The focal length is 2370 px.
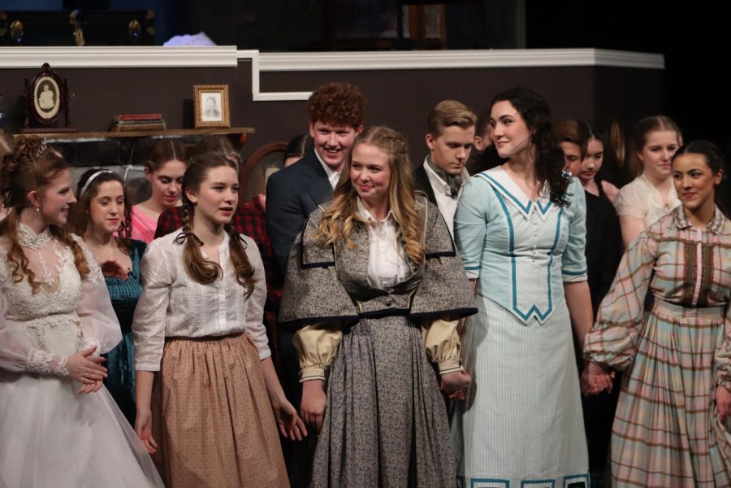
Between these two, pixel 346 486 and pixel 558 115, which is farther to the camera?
pixel 558 115

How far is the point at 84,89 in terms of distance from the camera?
13258mm

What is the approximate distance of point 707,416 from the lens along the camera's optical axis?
8.39 meters

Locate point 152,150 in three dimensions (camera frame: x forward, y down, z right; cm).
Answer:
(1030, -41, -93)

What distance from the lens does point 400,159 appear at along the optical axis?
312 inches

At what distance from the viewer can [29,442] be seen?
7176 mm

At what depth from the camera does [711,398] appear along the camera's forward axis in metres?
8.37

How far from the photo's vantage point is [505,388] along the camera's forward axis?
836 cm

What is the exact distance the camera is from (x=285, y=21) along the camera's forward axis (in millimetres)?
17359

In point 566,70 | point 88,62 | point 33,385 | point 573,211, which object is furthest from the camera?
point 566,70

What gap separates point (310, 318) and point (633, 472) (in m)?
1.58

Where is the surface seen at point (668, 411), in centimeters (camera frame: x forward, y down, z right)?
(846, 60, 108)

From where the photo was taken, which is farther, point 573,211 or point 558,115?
point 558,115

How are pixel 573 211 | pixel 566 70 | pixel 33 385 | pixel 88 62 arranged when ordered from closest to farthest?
1. pixel 33 385
2. pixel 573 211
3. pixel 88 62
4. pixel 566 70

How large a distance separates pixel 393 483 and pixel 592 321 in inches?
60.6

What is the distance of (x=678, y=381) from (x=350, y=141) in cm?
159

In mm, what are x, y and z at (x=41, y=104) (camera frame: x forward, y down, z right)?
(12758, -749, -1740)

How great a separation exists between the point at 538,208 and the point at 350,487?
1.33 meters

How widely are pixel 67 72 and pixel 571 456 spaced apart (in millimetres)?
5539

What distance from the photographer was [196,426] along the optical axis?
7.68 metres

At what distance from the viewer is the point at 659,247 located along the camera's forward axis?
8.51 m

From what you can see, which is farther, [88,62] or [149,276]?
[88,62]

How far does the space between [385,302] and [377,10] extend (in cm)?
909
